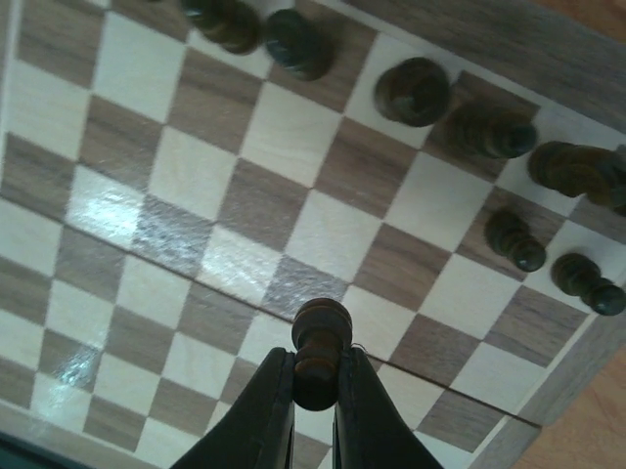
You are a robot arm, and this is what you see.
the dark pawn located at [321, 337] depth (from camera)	91 mm
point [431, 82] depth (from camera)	83 mm
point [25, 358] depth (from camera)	194 mm
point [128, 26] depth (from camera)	136 mm
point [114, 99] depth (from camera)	144 mm
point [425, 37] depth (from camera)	127 mm
